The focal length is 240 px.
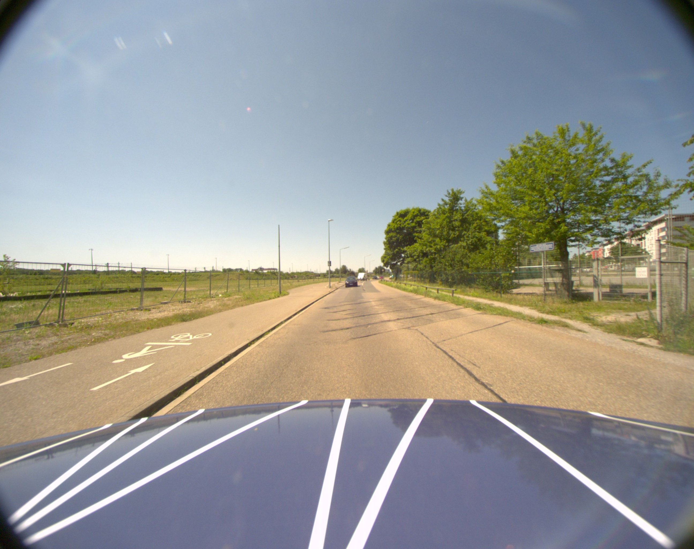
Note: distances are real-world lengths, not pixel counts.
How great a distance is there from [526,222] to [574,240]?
215 centimetres

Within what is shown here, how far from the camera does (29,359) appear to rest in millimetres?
4772

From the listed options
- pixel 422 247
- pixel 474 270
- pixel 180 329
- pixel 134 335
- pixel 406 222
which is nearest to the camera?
pixel 134 335

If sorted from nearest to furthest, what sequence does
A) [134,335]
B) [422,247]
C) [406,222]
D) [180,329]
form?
[134,335], [180,329], [422,247], [406,222]

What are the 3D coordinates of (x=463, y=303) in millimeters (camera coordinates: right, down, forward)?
(5518, 1255, 11704)

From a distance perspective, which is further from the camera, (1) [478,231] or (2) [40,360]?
(1) [478,231]

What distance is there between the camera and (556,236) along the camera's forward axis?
11.7 m

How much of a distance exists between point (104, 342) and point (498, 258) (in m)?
20.7

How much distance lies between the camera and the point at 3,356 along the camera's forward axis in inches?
203

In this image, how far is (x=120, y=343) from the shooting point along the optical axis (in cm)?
600

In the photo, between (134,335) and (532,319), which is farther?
(532,319)

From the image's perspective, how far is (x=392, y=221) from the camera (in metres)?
48.3

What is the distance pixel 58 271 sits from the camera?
24.3ft

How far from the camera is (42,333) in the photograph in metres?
7.34

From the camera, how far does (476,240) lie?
24760 millimetres

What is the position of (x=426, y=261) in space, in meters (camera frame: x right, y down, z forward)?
(10.57, -2.18, 33.13)

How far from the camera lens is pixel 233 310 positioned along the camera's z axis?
11608 millimetres

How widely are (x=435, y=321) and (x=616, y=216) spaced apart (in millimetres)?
10083

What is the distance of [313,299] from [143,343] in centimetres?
1087

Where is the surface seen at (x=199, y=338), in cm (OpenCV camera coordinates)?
(-391, 161, 640)

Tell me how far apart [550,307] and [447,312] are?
434 centimetres

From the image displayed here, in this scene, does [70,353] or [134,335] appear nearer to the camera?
[70,353]

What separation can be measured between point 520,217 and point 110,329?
18.0 m
